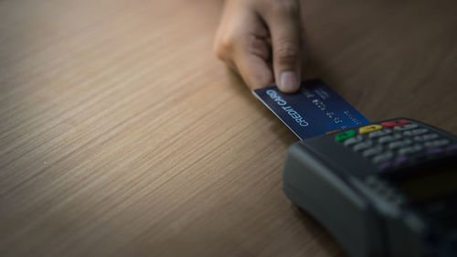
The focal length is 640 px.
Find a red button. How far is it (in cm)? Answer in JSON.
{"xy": [395, 123], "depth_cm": 38.7}
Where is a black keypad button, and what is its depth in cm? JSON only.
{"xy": [437, 143], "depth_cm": 36.2}
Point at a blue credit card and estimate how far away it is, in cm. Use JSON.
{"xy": [311, 109], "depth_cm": 43.6}
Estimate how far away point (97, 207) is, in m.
0.38
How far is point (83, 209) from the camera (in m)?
0.38
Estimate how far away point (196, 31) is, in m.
0.54
